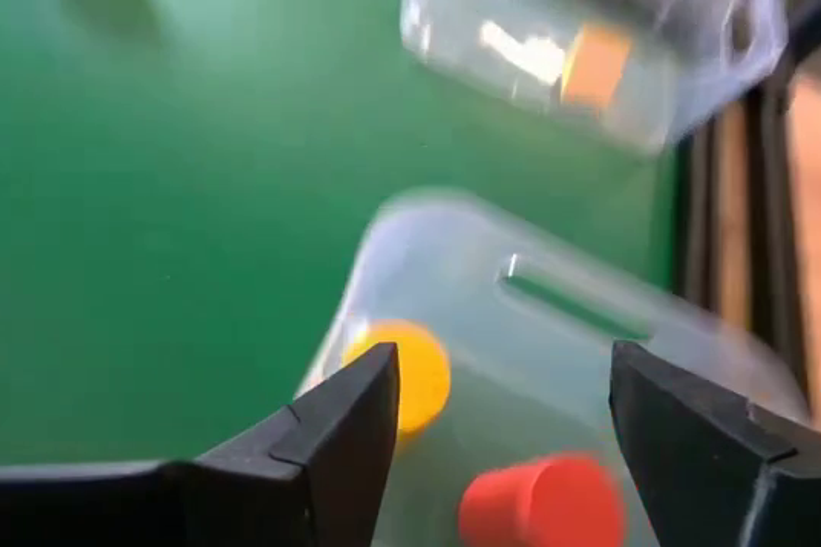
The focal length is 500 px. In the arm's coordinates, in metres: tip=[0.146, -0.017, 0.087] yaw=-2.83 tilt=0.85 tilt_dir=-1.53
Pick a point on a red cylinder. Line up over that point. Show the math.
Red cylinder: pixel (546, 501)
Going straight down, the gripper lands at: (455, 398)
Error right in the picture ≈ 0.026 m
Error up in the picture ≈ -0.027 m
Picture right, in the arm's axes = (cos(yaw), sin(yaw)) = (cos(-2.83), sin(-2.83)) = (-0.952, -0.307)
Picture up, in the arm's axes = (-sin(yaw), cos(yaw)) = (0.307, -0.952)
Move = error right * picture right + error up * picture up = 0.026 * (-0.952, -0.307) + (-0.027) * (0.307, -0.952) = (-0.033, 0.018) m
Target = tip + move = (0.146, -0.017) + (-0.033, 0.018) = (0.113, 0.001) m
Distance to move = sqrt((-0.033)^2 + 0.018^2) = 0.038 m
Already lined up (within 0.02 m)? 0.038 >= 0.02, so no
